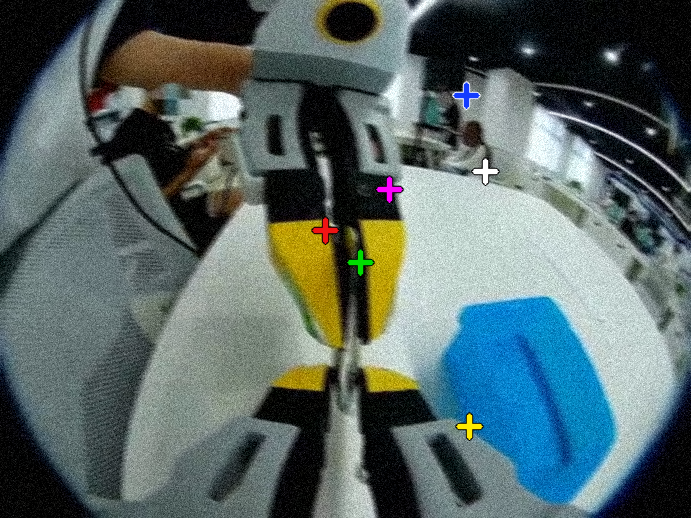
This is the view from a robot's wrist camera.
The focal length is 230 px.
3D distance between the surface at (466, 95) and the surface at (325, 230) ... 501.8 cm
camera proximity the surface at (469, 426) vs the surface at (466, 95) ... The surface at (469, 426)
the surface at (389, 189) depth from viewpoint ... 9.4 cm
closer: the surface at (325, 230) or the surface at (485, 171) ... The surface at (325, 230)
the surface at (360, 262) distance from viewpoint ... 8.5 cm
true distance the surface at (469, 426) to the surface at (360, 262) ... 13.8 cm
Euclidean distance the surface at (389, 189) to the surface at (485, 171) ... 241.1 cm
